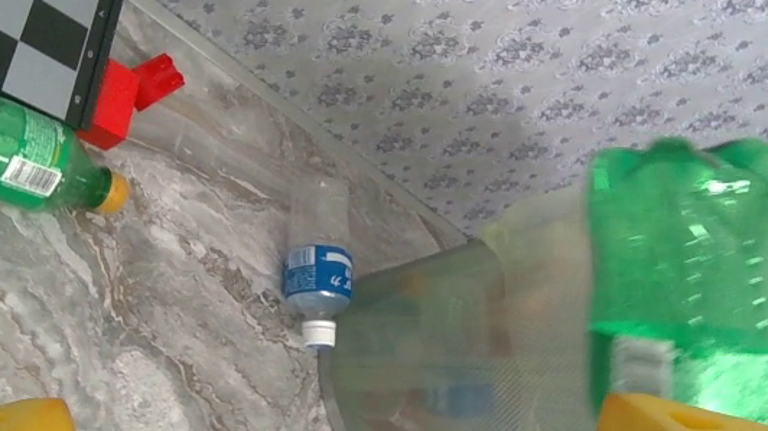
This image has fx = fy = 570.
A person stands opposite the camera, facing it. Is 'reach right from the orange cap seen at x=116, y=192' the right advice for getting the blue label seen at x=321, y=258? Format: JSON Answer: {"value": "no"}
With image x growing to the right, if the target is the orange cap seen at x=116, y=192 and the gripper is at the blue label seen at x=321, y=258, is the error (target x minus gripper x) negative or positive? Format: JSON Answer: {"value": "negative"}
